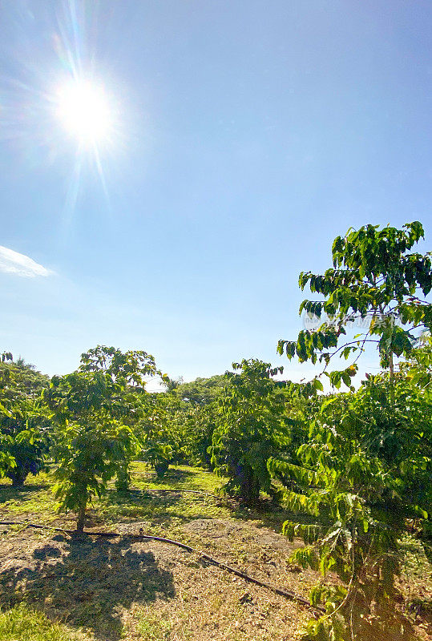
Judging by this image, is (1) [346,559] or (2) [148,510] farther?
(2) [148,510]

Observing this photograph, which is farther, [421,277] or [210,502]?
[210,502]

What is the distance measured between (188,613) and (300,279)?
6.01m

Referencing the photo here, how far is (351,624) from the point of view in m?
4.00

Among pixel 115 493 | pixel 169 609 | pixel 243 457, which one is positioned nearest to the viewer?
pixel 169 609

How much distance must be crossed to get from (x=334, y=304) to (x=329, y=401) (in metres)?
1.39

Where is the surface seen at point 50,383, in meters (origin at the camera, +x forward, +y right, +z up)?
(7.83, -4.14, -1.58)

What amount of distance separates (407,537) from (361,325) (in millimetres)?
4670

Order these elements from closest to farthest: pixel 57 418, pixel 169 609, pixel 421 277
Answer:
pixel 421 277 < pixel 169 609 < pixel 57 418

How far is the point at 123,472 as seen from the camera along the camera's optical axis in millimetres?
8211

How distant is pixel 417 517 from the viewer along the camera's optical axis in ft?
15.6

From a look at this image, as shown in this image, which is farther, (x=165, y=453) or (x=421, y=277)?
(x=165, y=453)

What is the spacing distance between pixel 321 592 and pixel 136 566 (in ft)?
14.3

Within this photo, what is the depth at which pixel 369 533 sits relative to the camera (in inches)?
170

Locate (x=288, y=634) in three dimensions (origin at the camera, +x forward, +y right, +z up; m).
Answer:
(4.94, 1.15, -4.97)

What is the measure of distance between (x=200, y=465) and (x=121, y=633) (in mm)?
19994

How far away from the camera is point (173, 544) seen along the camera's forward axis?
8.20 meters

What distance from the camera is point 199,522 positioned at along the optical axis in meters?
9.95

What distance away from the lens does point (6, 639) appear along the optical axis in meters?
4.44

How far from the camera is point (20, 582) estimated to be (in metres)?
6.14

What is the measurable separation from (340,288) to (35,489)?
16.0 metres

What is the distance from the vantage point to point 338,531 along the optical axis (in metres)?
3.89

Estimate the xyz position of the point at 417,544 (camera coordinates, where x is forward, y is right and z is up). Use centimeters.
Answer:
(598, 385, -429)
